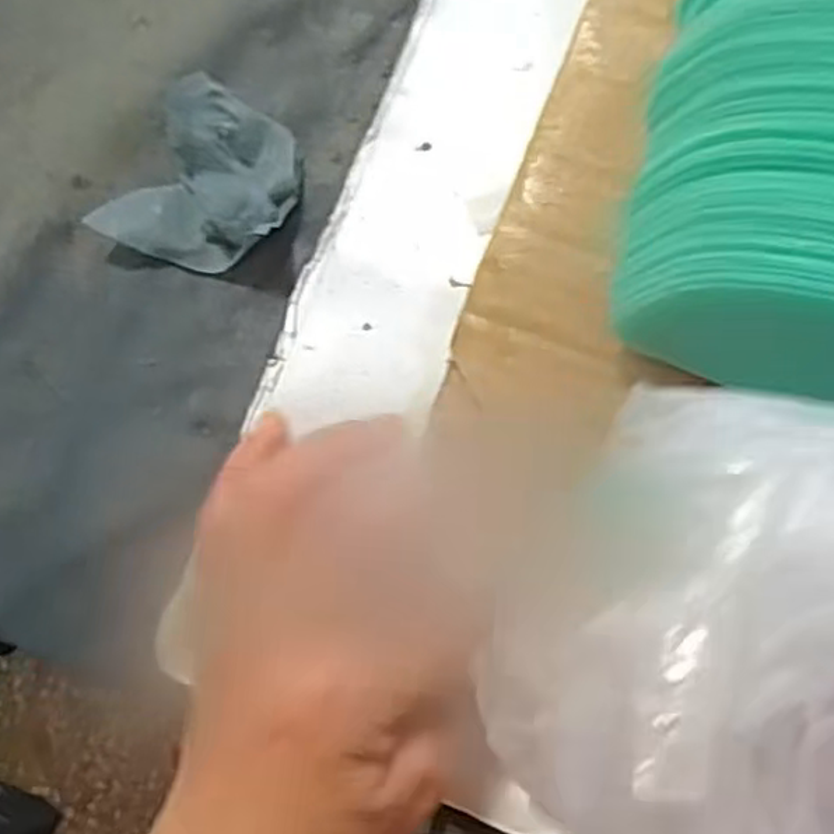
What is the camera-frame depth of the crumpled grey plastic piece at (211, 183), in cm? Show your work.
Opposite edges: (253, 107), (148, 260)
Actual size across the line of sight ~ 6.3 cm
Apparent size = sqrt((253 - 148)**2 + (260 - 107)**2) = 186 px
Focal length ~ 880 px
Depth = focal length * actual size / apparent size = 880 * 6.3 / 186 = 29.8 cm
